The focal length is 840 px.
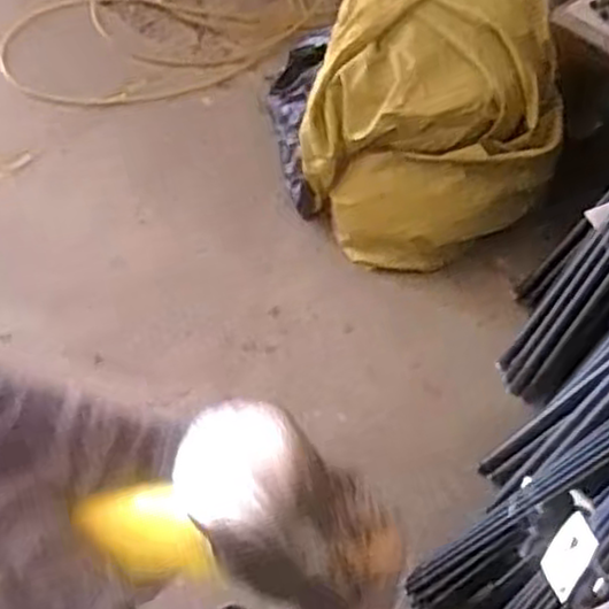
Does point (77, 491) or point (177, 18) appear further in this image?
point (177, 18)

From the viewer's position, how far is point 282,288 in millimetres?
1621

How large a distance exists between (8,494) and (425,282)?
1381mm

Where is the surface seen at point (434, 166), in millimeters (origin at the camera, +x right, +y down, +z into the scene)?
(238, -249, 1512)

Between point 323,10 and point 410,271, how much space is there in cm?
80.6

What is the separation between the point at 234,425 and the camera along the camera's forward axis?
0.756 ft

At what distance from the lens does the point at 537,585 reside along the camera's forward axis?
1029 millimetres

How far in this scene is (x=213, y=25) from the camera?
79.79 inches

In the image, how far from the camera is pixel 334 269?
161.5cm

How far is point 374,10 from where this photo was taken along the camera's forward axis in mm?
1579

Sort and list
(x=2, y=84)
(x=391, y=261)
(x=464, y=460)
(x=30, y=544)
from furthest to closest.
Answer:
(x=2, y=84), (x=391, y=261), (x=464, y=460), (x=30, y=544)

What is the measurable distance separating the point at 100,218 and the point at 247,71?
19.66 inches

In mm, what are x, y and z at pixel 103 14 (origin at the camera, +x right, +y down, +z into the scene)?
(-470, -684, 2034)

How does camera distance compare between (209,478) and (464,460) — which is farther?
(464,460)

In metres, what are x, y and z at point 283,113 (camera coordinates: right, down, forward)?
(-0.040, -0.389, 1.727)

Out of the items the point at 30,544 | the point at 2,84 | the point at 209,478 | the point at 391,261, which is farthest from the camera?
the point at 2,84

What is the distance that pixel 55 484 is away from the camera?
275mm

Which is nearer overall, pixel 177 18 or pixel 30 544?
pixel 30 544

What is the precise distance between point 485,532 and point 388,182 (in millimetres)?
668

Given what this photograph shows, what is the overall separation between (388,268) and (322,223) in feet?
0.55

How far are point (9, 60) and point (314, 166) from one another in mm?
832

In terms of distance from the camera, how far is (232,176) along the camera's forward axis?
1776 millimetres

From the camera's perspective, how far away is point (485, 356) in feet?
4.94
